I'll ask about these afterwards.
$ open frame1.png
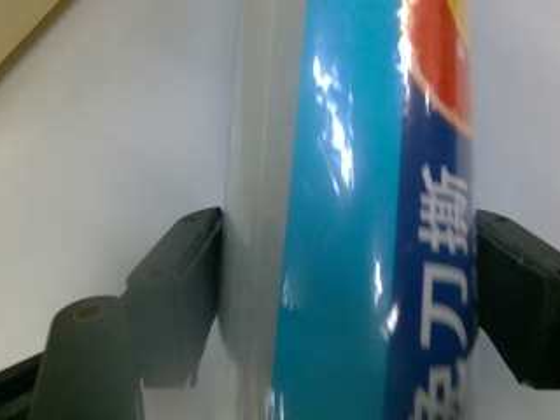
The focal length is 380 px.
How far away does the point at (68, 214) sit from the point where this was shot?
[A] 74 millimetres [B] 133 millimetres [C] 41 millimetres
B
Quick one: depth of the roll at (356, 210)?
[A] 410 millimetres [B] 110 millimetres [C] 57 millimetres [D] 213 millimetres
C
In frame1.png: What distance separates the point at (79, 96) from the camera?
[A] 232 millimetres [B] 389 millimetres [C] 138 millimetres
C
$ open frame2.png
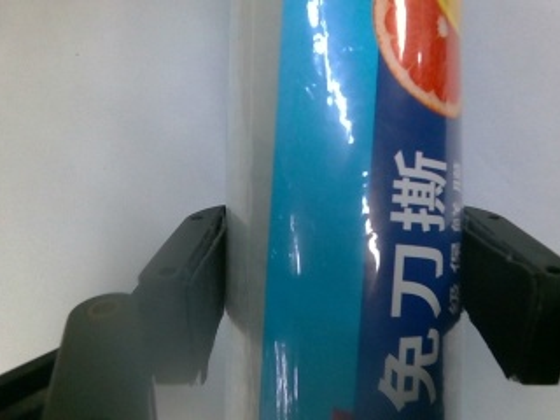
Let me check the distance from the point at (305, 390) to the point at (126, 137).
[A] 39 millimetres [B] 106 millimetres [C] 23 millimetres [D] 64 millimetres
B
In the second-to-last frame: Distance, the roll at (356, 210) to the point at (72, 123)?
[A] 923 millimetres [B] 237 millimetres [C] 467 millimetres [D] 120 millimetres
D
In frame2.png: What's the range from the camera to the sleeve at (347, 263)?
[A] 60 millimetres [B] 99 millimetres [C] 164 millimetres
A
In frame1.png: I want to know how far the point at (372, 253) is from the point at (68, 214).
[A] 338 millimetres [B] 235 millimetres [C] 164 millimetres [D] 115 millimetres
D
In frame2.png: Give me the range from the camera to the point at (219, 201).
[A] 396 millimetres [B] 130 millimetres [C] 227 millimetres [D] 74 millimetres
B
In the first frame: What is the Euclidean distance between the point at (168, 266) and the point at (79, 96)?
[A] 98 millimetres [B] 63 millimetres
A
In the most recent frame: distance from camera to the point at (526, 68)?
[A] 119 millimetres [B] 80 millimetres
A
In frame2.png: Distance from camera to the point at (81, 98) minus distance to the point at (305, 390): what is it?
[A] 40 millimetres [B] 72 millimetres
B
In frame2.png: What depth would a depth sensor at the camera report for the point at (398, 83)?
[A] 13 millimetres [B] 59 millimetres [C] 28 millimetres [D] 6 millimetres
B
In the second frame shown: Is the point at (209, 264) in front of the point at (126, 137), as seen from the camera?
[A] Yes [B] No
A
